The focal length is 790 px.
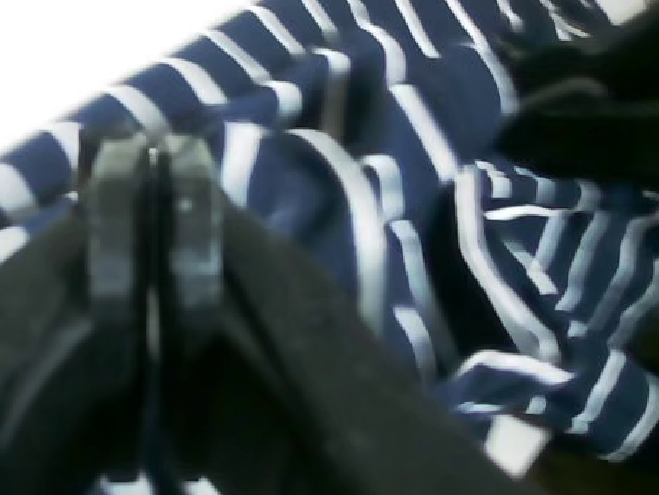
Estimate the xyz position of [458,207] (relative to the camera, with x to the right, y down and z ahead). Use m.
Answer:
(0.048, -0.015, 0.325)

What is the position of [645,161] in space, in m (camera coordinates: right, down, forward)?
(0.128, -0.036, 0.364)

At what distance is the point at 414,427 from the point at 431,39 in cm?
29.1

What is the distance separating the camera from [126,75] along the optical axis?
234 millimetres

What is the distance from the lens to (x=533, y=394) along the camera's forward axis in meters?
0.338

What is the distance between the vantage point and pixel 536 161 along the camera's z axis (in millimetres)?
367

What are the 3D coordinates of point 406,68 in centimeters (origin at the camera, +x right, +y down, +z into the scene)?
(2.8, -7.0, 32.4)

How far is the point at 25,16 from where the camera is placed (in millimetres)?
214

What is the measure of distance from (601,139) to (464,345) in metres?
0.110

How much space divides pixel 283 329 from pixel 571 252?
316 millimetres

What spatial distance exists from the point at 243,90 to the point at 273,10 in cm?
3.8

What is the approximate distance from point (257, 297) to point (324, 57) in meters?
0.218

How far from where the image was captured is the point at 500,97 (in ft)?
1.173

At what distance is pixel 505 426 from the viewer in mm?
331

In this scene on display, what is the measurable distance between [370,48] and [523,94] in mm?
90

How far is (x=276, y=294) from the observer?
0.087 m

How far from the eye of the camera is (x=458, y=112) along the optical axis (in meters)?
0.334

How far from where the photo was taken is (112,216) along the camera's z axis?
0.296 feet
